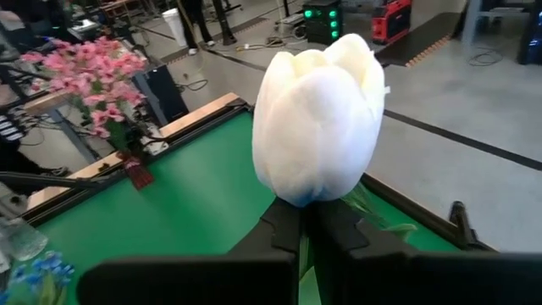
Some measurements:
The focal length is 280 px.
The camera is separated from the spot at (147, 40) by 206.5 in.
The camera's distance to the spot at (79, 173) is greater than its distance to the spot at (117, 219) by 7.9 in.
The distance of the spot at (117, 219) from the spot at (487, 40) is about 127.2 in.
